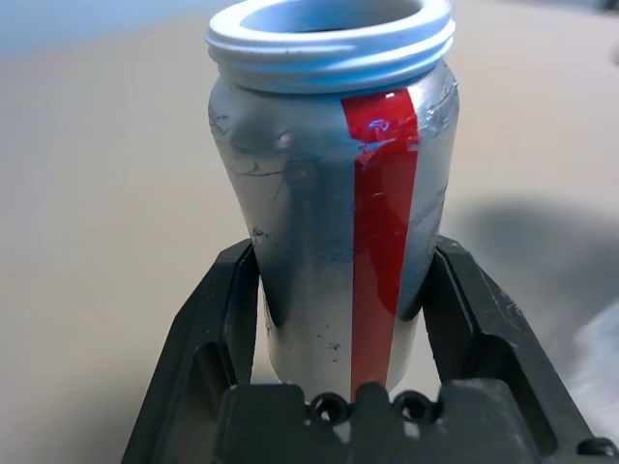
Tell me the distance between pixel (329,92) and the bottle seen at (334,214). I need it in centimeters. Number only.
2.3
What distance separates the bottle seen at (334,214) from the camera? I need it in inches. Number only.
2.9
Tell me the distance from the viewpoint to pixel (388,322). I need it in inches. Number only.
3.9
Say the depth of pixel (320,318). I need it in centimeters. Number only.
9.5
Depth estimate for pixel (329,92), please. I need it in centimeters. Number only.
6.4
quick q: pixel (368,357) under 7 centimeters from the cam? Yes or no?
No
